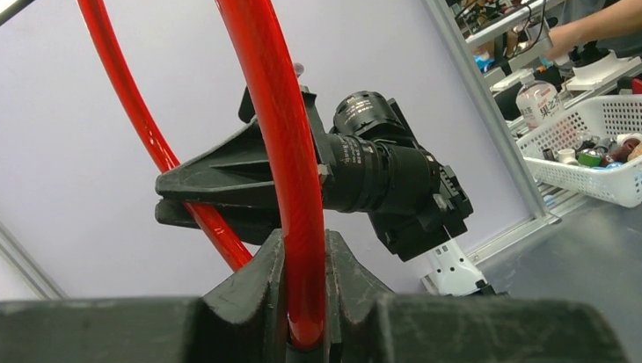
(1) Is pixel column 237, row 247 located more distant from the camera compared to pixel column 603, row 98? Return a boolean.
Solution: False
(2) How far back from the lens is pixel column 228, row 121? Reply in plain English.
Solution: The depth is 30.5 inches.
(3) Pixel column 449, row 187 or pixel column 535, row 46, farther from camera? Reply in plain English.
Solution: Pixel column 535, row 46 sits farther back.
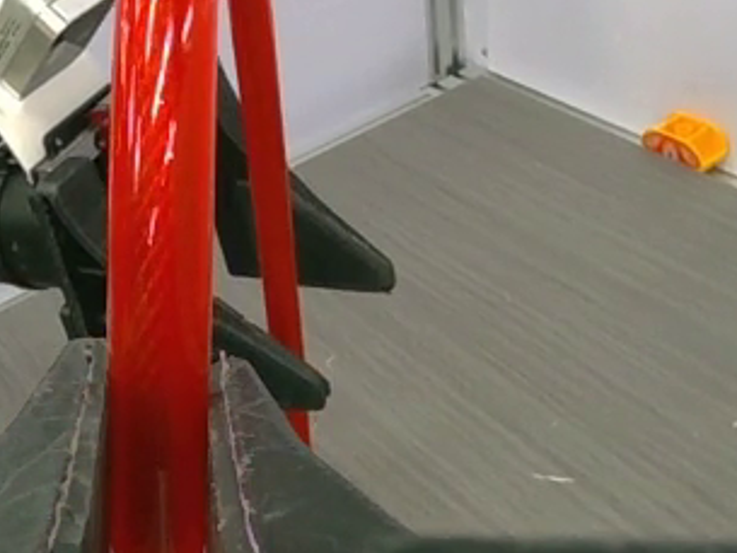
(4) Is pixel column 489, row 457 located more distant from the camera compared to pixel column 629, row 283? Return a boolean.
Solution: False
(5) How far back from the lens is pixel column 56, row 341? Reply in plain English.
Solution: The depth is 32.6 inches.
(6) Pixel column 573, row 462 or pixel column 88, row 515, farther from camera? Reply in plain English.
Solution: Pixel column 573, row 462 sits farther back.
